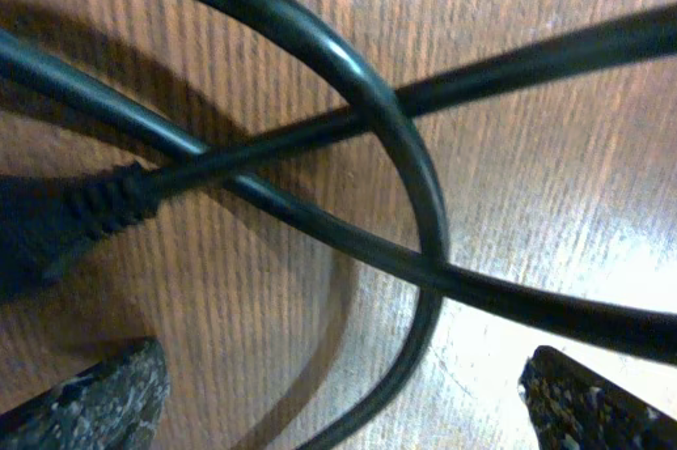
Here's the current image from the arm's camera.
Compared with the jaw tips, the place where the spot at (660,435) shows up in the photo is lower.
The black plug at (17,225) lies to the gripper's left.
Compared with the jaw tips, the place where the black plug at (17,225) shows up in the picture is higher.
